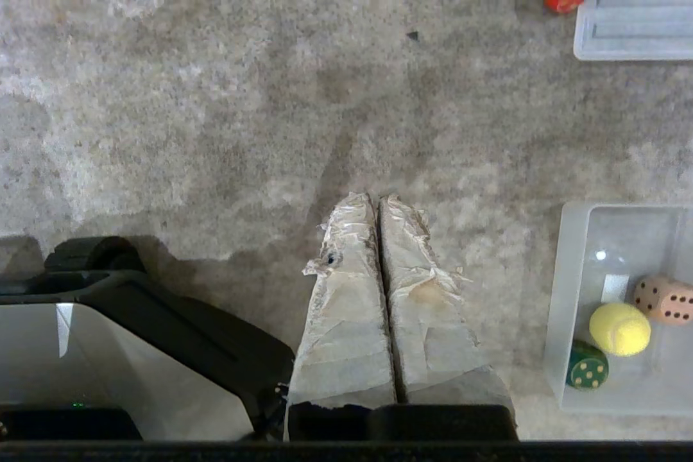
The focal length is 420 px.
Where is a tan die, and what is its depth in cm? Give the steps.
Pixel: (666, 299)
Opposite edges: (659, 322), (672, 279)
Span in the image = sqrt((672 - 659)^2 + (322 - 279)^2) = 45 px
Actual span: about 5.5 cm
Distance from the camera = focal length * actual span / span in the image = 420 * 5.5 / 45 = 51.3 cm
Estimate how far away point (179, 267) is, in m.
0.588
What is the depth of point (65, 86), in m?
0.532
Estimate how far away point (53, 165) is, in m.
0.560
